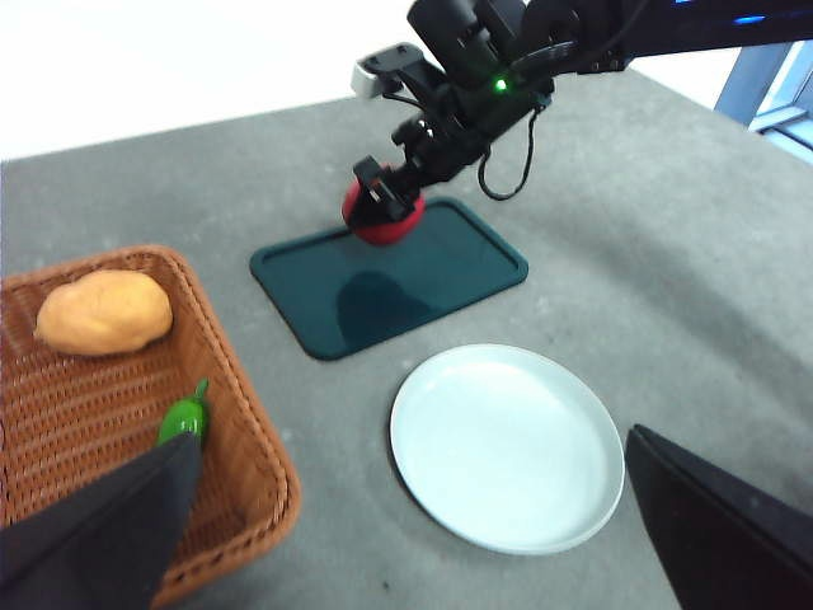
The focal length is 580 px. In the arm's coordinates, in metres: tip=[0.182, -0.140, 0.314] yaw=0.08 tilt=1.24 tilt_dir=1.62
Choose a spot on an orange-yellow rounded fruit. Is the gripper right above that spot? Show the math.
Orange-yellow rounded fruit: pixel (102, 313)
Going straight down, the gripper lands: below the picture
Offset right in the picture ≈ -0.220 m
Offset up in the picture ≈ 0.254 m
Picture right, in the arm's axes = (cos(yaw), sin(yaw)) = (cos(0.08), sin(0.08)) = (0.997, 0.080)
Picture up, in the arm's axes = (-sin(yaw), cos(yaw)) = (-0.080, 0.997)
Move = offset right × picture right + offset up × picture up = -0.220 × (0.997, 0.080) + 0.254 × (-0.080, 0.997) = (-0.240, 0.236) m
New position = tip + move = (0.182, -0.140) + (-0.240, 0.236) = (-0.058, 0.096) m
Length of the move = √((-0.240)² + 0.236²) = 0.337 m
Lined up (within 0.02 m)? 0.337 ≥ 0.02, so no
